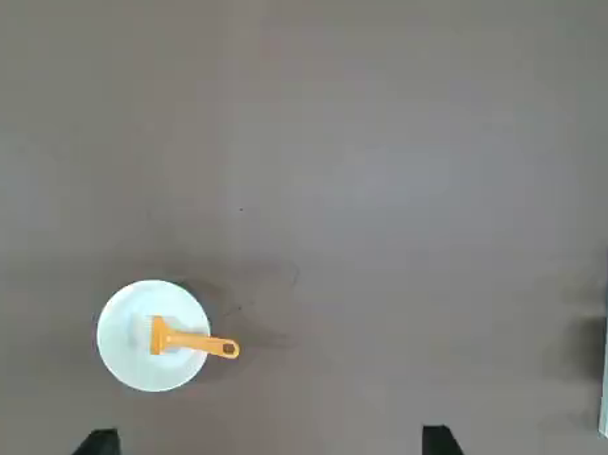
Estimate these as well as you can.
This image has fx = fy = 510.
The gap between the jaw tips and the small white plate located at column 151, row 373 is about 44.1 centimetres.
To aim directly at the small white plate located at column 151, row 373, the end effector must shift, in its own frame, down.
